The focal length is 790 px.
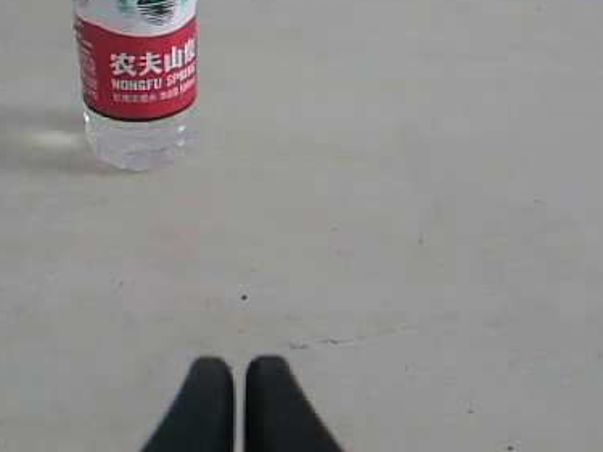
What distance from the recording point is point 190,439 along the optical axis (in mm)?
90

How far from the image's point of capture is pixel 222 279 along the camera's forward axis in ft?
1.275

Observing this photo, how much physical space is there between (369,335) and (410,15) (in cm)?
35.6

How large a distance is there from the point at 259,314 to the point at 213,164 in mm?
124

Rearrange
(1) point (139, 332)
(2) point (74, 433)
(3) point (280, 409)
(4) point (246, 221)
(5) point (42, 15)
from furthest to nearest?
1. (5) point (42, 15)
2. (4) point (246, 221)
3. (1) point (139, 332)
4. (2) point (74, 433)
5. (3) point (280, 409)

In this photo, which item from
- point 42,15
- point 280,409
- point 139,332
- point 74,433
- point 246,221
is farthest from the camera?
point 42,15

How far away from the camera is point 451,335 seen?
0.372m

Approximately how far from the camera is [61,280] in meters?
0.378

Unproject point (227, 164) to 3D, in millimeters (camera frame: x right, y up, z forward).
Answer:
(-44, 36, 464)

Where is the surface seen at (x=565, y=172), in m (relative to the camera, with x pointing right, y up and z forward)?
(0.156, 0.032, 0.483)

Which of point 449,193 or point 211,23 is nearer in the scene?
point 449,193

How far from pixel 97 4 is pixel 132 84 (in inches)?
1.79

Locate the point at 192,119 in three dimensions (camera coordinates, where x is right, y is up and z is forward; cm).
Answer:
(-6.4, 6.2, 45.8)

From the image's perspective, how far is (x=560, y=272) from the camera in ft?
1.355

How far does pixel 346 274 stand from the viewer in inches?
15.71

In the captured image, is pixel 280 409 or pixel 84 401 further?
pixel 84 401

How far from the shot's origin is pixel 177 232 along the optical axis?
41.3 cm

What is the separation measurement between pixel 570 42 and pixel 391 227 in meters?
0.285

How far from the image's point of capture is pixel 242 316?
0.371 m

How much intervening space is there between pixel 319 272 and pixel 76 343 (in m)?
0.123

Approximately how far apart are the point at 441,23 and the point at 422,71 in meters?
0.086

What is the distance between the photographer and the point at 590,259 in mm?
423

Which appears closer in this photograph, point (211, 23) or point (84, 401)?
point (84, 401)
